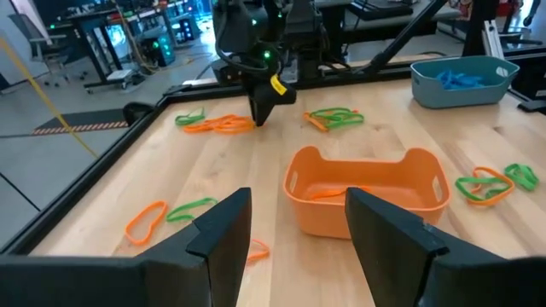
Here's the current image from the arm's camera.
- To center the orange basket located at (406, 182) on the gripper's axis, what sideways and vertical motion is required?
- 14 centimeters to the right; 8 centimeters down
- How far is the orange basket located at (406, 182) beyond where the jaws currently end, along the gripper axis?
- About 20 centimeters
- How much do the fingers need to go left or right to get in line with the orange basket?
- 14 centimeters to the right
